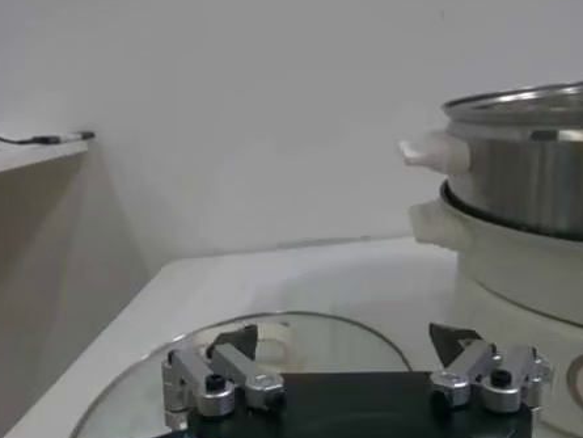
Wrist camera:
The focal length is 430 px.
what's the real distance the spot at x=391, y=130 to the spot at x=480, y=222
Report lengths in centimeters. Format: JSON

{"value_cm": 39.1}

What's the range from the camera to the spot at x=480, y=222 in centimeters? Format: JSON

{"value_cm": 28.3}

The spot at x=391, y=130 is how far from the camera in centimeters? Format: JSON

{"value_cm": 64.9}

